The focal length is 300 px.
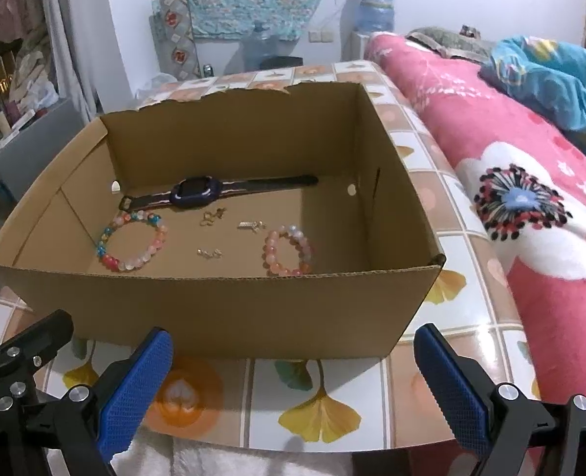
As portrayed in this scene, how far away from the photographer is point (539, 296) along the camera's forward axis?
206mm

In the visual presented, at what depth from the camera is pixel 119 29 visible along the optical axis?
4.176 ft

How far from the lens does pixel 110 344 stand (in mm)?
212

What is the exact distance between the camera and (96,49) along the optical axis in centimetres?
128.1

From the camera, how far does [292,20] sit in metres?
1.72

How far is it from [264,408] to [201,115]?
10.92 inches

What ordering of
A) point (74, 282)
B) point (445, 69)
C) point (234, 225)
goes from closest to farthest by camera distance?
point (74, 282), point (234, 225), point (445, 69)

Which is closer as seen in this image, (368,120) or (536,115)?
(368,120)

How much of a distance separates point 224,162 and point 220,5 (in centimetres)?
206.8

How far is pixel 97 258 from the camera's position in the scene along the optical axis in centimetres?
27.9

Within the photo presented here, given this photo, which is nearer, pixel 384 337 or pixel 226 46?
pixel 384 337

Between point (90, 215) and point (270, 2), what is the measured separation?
210.0 centimetres

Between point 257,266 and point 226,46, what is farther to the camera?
point 226,46

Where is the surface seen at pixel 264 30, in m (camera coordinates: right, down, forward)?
(-0.194, -1.392, 1.661)

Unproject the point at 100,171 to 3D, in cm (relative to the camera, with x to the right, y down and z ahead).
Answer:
(-22.4, -7.9, 29.2)

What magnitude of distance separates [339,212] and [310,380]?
166 millimetres

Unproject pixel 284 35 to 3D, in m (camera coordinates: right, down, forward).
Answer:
(-0.061, -1.437, 1.787)

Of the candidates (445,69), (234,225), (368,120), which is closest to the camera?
(368,120)

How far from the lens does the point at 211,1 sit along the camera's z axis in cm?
158.0

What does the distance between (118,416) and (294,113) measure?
0.29m

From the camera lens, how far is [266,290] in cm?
12.2

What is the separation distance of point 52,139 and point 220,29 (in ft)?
4.49

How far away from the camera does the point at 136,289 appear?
0.418 feet
